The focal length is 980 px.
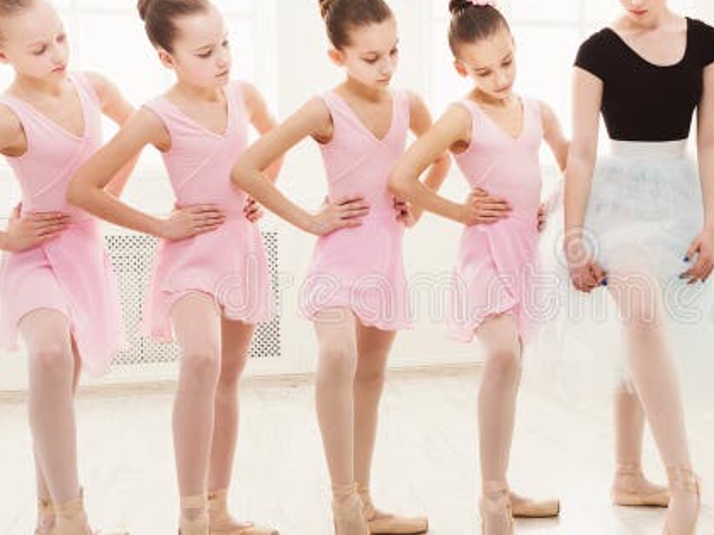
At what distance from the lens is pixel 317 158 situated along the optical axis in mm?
4011

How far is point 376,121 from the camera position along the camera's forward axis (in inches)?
76.6

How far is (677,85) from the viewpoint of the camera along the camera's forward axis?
187 cm

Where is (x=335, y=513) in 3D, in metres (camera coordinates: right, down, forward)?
(-0.04, 0.46, 1.83)

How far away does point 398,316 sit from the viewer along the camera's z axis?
1.96 m

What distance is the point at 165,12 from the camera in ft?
6.12

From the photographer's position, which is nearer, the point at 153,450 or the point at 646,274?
the point at 646,274

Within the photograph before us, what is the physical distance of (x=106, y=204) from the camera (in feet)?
6.11

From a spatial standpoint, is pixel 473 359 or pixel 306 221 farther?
pixel 473 359

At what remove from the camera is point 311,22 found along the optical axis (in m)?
3.95

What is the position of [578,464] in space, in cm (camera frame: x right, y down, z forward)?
(59, 53, 259)

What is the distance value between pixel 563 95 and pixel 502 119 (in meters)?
2.75

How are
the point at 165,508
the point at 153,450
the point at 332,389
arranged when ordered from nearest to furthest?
1. the point at 332,389
2. the point at 165,508
3. the point at 153,450

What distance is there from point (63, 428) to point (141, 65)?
264cm

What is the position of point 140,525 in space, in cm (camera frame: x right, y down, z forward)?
(-49, 59, 230)

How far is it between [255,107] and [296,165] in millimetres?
1885

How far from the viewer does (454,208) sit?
1909 millimetres

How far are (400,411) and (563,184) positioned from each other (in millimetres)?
1561

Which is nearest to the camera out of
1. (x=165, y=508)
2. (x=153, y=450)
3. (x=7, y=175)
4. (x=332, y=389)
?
(x=332, y=389)

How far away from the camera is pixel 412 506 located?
7.62 ft

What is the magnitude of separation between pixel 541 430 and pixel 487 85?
4.66 feet

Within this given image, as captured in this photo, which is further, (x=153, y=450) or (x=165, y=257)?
(x=153, y=450)

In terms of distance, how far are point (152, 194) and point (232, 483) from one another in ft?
5.41
